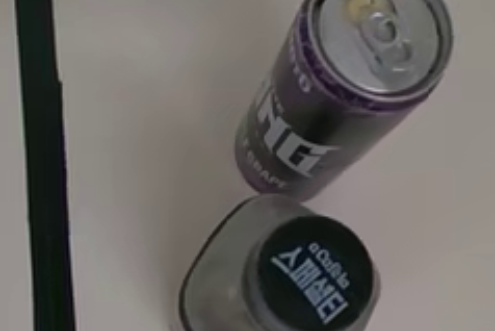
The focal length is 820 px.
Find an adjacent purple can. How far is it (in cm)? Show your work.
Position in the image: (367, 48)
Opposite edges: (281, 53), (406, 116)
Span in pixels = sqrt((406 - 281)^2 + (116 - 53)^2) = 140 px
Real span ≈ 5.2 cm
Distance from the camera = focal length * real span / span in pixels = 820 * 5.2 / 140 = 30.5 cm
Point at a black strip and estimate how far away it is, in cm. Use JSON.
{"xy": [34, 3], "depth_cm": 41.4}
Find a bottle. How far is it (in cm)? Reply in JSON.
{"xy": [279, 290], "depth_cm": 25.3}
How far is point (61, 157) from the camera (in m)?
0.41
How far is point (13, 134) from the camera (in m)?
0.40
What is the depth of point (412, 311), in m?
0.44
